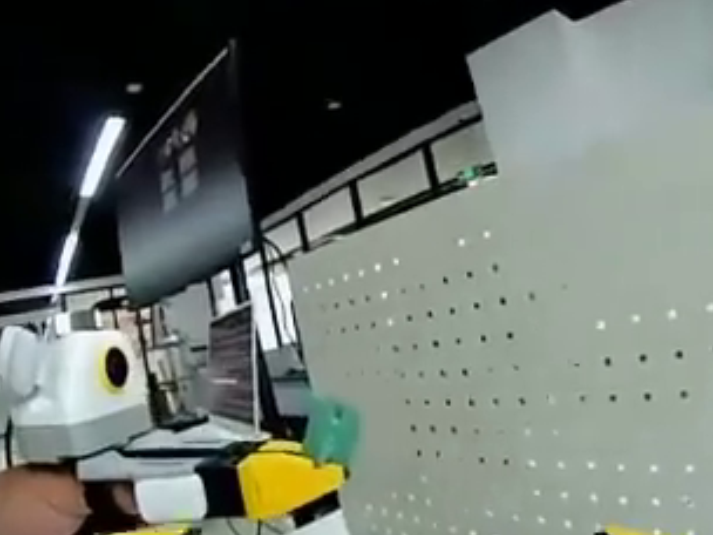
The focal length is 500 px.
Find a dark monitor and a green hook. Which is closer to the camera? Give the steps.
Dark monitor: at (186, 172), depth ≈ 83.0 cm
Green hook: at (331, 425), depth ≈ 22.3 cm
Compare the depths: 22.3 < 83.0
Answer: green hook
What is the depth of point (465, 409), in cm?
40.8
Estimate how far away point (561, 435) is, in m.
0.342
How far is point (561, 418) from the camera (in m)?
0.340
